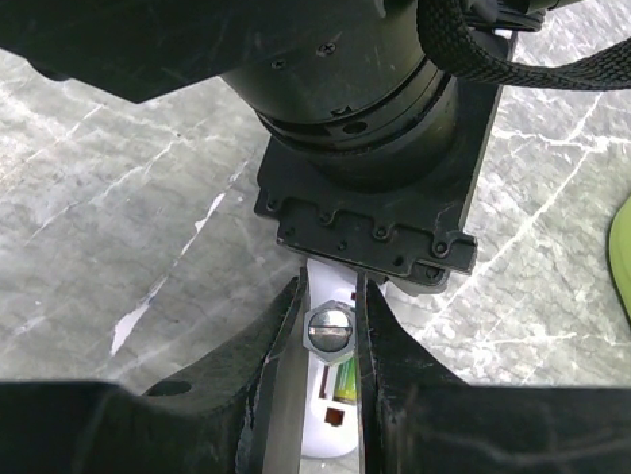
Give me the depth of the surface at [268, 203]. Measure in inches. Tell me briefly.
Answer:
Along the camera's viewing axis, the surface at [268, 203] is 7.6 in out.
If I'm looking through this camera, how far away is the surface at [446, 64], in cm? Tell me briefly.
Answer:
The z-distance from the camera to the surface at [446, 64] is 10.7 cm.
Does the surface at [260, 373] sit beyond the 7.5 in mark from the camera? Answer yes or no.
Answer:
no
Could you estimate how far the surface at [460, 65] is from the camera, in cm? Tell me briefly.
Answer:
The range from the camera to the surface at [460, 65] is 10.6 cm.
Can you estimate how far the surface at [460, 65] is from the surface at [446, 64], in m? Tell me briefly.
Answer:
The real-world distance between the surface at [446, 64] and the surface at [460, 65] is approximately 0.003 m.
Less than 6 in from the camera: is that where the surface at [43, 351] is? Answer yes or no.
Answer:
no
